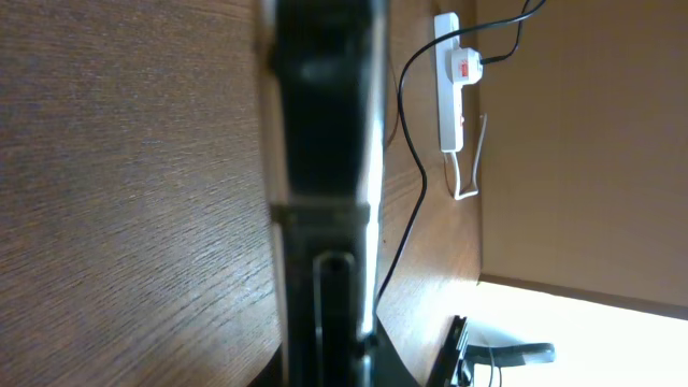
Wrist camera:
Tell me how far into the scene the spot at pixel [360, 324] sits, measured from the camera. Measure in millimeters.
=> 64
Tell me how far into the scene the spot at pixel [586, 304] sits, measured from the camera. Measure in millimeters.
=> 835
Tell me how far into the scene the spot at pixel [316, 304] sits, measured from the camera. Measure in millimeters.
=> 61
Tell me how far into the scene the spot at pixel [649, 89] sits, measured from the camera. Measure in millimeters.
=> 703
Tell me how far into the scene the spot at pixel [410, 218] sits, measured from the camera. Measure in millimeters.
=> 436
